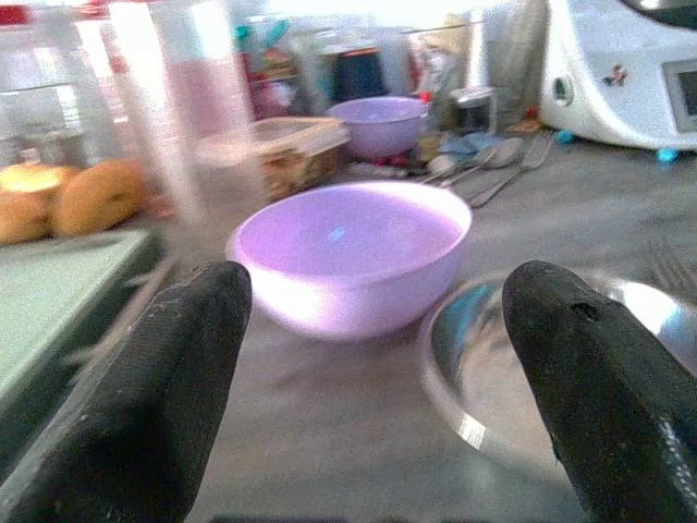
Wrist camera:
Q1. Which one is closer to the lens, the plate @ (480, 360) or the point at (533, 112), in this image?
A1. plate @ (480, 360)

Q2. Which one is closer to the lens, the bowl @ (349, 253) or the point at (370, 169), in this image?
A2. bowl @ (349, 253)

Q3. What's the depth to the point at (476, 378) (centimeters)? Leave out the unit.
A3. 21.0

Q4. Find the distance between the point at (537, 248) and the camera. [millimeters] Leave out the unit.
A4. 331

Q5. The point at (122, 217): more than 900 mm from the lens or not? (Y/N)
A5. N

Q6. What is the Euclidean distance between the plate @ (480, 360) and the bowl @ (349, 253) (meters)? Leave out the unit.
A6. 0.117

